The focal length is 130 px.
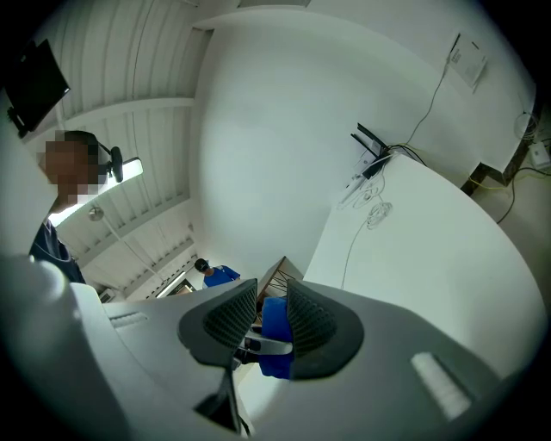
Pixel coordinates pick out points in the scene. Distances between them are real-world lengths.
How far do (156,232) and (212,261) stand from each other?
1766 millimetres

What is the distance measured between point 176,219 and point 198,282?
9.131ft

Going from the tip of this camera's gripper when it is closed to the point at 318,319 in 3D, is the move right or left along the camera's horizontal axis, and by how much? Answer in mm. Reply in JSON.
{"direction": "right", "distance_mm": 34}

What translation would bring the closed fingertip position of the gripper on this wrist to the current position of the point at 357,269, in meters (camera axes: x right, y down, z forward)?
(0.220, 0.078, 0.180)

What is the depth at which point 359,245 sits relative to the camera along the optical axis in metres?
0.351

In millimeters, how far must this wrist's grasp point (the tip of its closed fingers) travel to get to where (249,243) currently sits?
1868

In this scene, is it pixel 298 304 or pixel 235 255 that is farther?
pixel 235 255

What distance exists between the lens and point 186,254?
3.698 m

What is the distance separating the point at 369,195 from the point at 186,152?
88.17 inches

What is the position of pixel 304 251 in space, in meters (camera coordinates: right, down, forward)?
(0.344, 0.392, 1.438)

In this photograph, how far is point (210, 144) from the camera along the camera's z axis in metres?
1.313

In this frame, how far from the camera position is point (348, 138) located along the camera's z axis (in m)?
0.716

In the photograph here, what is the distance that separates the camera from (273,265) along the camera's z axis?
6.192ft

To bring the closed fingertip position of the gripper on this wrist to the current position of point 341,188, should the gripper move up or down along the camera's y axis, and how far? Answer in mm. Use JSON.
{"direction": "up", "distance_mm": 276}

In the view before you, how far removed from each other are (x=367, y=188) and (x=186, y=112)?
6.866 feet

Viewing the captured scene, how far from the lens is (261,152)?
1080 millimetres

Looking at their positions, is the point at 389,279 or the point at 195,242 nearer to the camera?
the point at 389,279

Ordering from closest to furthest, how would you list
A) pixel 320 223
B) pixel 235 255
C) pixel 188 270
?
pixel 320 223 → pixel 235 255 → pixel 188 270

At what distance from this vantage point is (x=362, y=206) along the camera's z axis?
19.64 inches

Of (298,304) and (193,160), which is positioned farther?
(193,160)

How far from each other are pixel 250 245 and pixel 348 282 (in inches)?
69.44

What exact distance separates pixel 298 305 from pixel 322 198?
104.7 centimetres

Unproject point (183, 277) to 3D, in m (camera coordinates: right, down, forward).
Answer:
(-3.189, 2.130, 3.836)

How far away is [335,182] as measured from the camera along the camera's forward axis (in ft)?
3.007

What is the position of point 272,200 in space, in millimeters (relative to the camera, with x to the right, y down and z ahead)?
(-16, -174, 1297)

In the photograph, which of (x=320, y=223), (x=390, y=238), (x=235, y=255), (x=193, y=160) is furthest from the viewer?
(x=235, y=255)

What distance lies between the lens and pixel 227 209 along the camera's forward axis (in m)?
1.762
